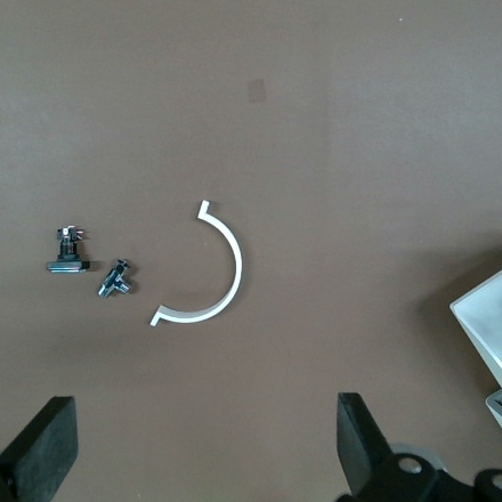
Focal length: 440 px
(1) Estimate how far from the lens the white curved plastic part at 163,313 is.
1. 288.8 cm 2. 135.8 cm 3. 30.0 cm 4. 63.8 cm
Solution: 4.
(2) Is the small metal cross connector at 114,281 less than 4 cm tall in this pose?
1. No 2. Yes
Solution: 2.
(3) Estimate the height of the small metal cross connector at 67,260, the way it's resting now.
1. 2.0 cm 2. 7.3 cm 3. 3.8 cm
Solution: 1.
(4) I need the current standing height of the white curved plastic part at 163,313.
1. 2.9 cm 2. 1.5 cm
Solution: 2.
